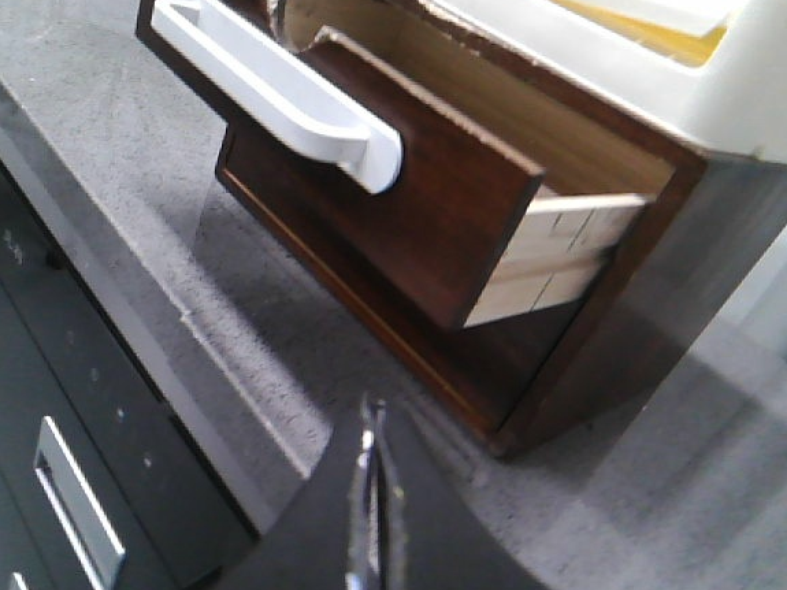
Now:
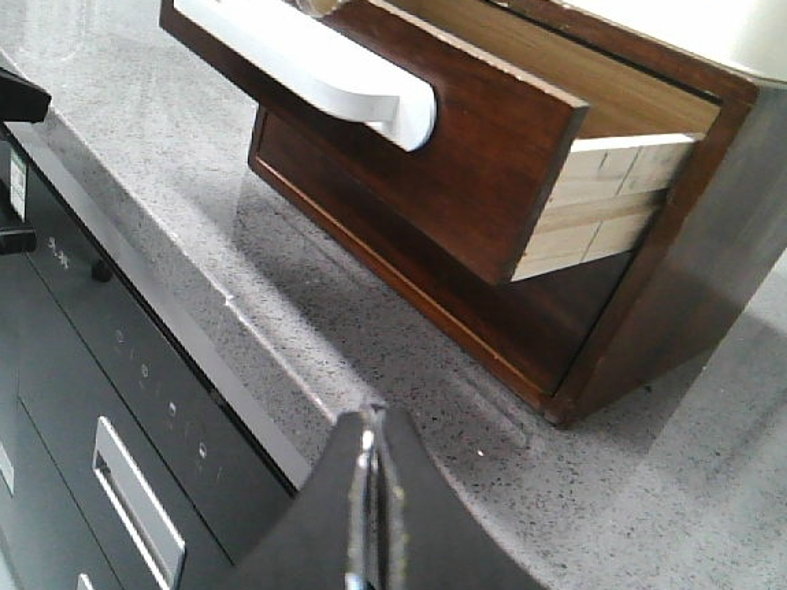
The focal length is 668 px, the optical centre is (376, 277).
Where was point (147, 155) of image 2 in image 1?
[112, 158]
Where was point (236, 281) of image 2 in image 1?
[194, 296]
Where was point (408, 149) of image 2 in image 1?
[373, 192]
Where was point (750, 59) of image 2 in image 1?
[701, 132]
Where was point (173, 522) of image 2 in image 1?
[113, 528]
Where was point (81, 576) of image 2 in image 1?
[14, 575]
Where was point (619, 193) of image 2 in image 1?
[571, 249]
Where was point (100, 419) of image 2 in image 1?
[45, 418]
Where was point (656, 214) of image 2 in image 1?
[605, 267]
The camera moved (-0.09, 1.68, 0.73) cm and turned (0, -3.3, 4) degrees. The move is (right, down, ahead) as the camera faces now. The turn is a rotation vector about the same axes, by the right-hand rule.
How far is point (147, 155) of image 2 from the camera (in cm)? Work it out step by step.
Same point in image 1: (112, 158)
Lens distortion: small
Corrected for the turn = (112, 158) rotated by (0, 3.3, -4) degrees = (148, 177)
Parallax in y = 177 - 155 = 22 px
Pixels from centre = 177 - 277 = -100 px
Depth = (focal length * move down - pixels from centre * move ahead) / parallax = (668 * 1.68 - (-100) * 0.73) / 22 = (1122.24 - (-73)) / 22 = 1195.24 / 22 = 54.3 cm
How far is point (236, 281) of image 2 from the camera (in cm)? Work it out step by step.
Same point in image 1: (194, 296)
Lens distortion: small
Corrected for the turn = (194, 296) rotated by (0, 3.3, -4) degrees = (236, 307)
Parallax in y = 307 - 281 = 26 px
Pixels from centre = 307 - 277 = 30 px
Depth = (focal length * move down - pixels from centre * move ahead) / parallax = (668 * 1.68 - 30 * 0.73) / 26 = (1122.24 - 21.9) / 26 = 1100.34 / 26 = 42.3 cm
